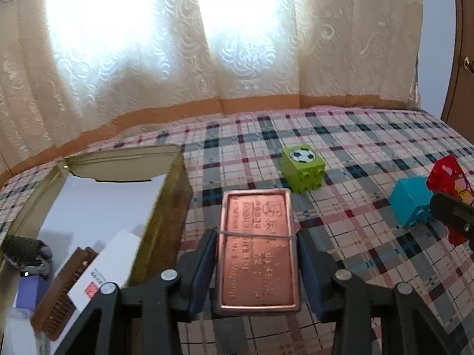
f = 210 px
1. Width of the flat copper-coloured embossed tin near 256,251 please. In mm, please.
40 mm
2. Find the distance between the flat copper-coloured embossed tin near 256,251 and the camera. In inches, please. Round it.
4 in
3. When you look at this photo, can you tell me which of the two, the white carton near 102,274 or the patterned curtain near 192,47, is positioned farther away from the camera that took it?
the patterned curtain
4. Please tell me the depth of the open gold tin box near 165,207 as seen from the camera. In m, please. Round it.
0.15 m
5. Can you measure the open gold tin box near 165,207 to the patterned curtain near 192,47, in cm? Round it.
25 cm
